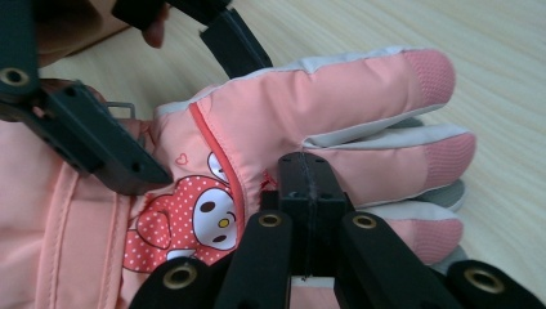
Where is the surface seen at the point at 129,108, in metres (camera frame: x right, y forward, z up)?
(-0.110, 0.216, 0.036)

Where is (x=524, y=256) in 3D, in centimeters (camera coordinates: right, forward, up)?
(13.1, 14.4, -5.2)

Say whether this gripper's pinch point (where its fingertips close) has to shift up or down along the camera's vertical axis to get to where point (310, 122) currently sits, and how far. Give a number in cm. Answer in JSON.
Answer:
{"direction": "up", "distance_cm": 2.1}

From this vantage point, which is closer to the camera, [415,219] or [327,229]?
[327,229]

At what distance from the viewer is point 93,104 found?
0.286 feet

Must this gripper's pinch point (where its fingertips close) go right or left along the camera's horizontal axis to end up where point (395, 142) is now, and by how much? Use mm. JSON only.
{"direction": "right", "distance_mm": 36}

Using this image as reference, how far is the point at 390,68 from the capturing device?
11.0 cm

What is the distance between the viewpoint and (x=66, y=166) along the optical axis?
0.10 metres

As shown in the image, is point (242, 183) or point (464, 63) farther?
point (464, 63)

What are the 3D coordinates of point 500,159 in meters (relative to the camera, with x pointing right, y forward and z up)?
(0.140, 0.169, -0.002)

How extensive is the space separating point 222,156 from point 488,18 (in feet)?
0.83

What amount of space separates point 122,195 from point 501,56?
0.26 m

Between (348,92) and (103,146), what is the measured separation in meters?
0.09

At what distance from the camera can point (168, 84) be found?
230mm

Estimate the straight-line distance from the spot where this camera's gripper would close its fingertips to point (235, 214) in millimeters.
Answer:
28

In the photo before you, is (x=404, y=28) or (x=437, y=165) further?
(x=404, y=28)

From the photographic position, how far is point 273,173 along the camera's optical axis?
0.10 metres

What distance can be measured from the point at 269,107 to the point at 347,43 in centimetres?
15.5

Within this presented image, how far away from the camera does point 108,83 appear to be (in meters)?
0.24

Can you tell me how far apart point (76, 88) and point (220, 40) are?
0.08 meters

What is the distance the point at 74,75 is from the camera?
24.9cm

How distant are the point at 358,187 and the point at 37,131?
10.6 centimetres

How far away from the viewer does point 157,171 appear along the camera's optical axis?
0.317ft

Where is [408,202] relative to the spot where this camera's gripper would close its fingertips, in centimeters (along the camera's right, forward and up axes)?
(4.8, 0.4, -1.2)

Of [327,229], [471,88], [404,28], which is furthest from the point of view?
[404,28]

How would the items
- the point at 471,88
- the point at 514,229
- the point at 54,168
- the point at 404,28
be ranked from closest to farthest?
the point at 54,168, the point at 514,229, the point at 471,88, the point at 404,28

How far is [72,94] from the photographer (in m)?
0.09
